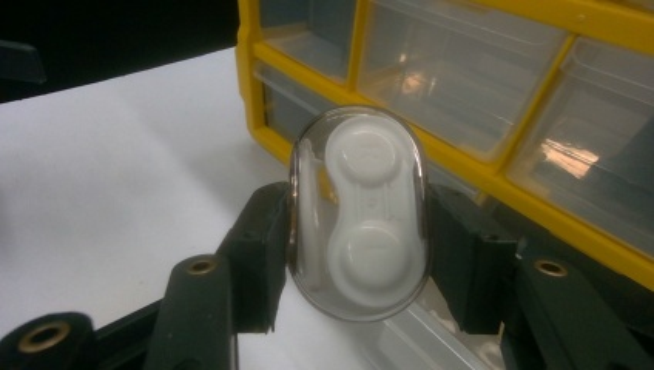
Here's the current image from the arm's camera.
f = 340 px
Q: Estimate depth: the yellow organizer near x=540, y=208. (in centimeters)
A: Roughly 18.5 cm.
Q: How far does the point at x=497, y=122 lie from the point of view of this shot, in centimeters?
A: Roughly 19.0 cm.
Q: Judging from the image, how far is the yellow organizer near x=540, y=208 from the point at x=168, y=250, in centimeters?
A: Roughly 27.6 cm.
Q: i need the depth for the point at x=168, y=250
(in centimeters)
A: Roughly 28.6 cm.
Q: Which of the point at x=394, y=25 and the point at x=560, y=207 is at the greater distance from the camera?
A: The point at x=394, y=25.
Q: Depth estimate for the point at x=343, y=338, please. (in centimeters)
A: Roughly 24.5 cm.
Q: Answer this for the image: the point at x=108, y=102 closer to the camera than the point at x=253, y=164? Return a boolean.
A: False
